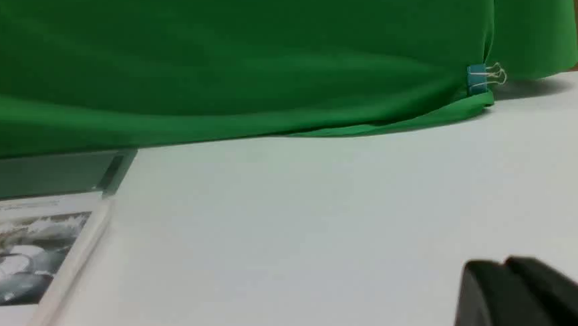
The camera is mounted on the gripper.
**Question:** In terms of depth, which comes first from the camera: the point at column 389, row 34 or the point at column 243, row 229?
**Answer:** the point at column 243, row 229

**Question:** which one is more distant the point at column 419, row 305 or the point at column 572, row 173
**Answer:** the point at column 572, row 173

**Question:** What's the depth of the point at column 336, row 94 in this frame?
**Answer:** approximately 63.1 cm

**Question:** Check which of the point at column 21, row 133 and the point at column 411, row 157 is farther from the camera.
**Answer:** the point at column 21, row 133

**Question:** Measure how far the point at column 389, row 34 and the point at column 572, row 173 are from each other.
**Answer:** approximately 21.3 cm

